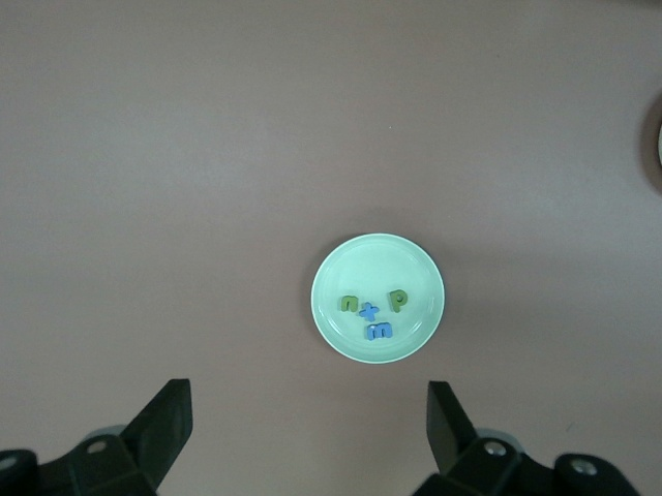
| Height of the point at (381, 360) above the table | 1.0 inches |
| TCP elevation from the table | 17.9 inches |
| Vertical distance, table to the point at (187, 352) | 0.0 inches |
